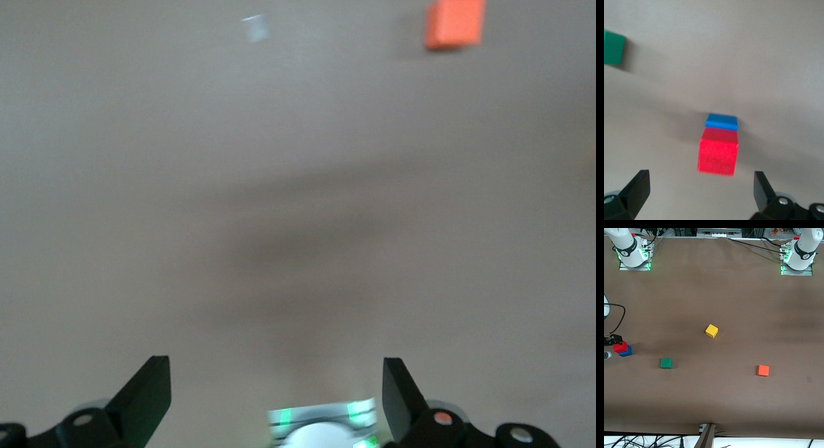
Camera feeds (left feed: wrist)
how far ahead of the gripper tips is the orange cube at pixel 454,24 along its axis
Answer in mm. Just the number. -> 285
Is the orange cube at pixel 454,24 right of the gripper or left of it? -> right
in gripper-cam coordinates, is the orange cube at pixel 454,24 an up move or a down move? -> up
